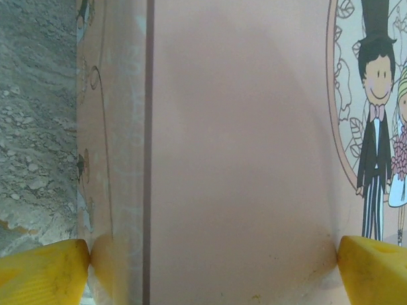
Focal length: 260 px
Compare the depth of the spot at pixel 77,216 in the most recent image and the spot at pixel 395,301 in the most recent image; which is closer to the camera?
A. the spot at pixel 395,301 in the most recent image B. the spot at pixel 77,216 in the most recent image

A.

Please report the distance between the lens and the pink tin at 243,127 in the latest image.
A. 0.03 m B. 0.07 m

B.

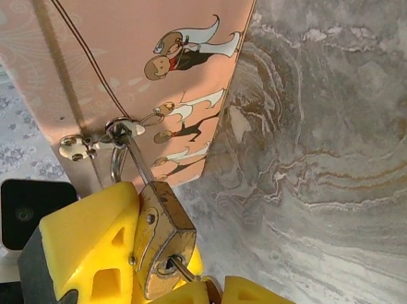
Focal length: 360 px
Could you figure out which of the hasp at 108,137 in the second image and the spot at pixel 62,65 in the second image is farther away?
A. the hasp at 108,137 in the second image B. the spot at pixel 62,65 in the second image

A.

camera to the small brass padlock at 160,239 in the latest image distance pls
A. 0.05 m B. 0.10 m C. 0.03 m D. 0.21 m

B.

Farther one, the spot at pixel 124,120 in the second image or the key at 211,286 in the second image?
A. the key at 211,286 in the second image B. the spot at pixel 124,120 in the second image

B.

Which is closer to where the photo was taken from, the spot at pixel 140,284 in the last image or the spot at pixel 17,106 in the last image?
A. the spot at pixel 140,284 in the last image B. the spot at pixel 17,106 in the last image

A.

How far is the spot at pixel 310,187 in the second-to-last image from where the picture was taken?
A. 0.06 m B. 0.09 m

B.

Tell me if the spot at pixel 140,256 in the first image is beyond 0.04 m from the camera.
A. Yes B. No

A.

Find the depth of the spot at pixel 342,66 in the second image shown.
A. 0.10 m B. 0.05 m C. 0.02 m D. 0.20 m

A.

